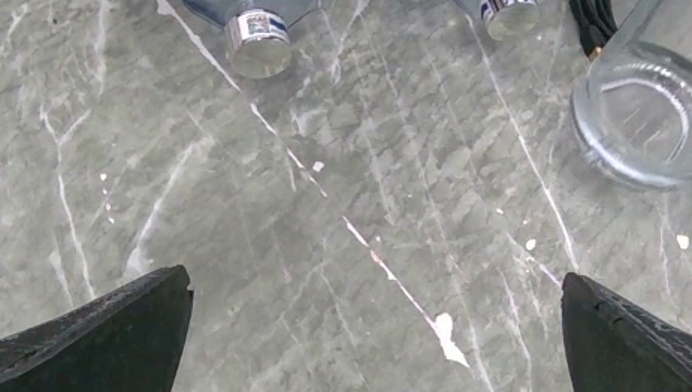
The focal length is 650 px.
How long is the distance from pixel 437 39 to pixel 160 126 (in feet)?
0.66

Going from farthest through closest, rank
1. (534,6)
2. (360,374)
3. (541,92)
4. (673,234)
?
(541,92)
(673,234)
(534,6)
(360,374)

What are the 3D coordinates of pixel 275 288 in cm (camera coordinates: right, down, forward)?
(-3.9, 5.3, 37.4)

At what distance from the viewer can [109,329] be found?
11.2cm

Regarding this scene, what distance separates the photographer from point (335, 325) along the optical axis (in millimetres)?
366

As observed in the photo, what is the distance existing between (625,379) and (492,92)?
0.37m

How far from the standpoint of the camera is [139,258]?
14.81 inches

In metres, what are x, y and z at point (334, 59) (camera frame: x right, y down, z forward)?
(-0.007, -0.095, 0.452)

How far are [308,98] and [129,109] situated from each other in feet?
0.37

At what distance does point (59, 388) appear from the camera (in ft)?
0.32

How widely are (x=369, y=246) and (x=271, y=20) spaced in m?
0.14

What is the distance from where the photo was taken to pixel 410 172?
415 mm

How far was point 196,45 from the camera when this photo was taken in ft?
1.47

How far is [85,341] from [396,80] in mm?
367

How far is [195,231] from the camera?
386 mm

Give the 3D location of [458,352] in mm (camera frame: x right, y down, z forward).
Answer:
(65, 89, 364)

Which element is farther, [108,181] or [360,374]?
[108,181]

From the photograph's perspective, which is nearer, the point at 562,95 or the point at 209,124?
the point at 209,124

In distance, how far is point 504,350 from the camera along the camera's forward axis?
1.199 feet

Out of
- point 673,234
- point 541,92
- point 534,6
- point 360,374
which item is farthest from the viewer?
point 541,92

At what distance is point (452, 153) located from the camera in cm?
42.4

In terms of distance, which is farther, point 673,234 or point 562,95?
point 562,95

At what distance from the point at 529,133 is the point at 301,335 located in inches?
8.18
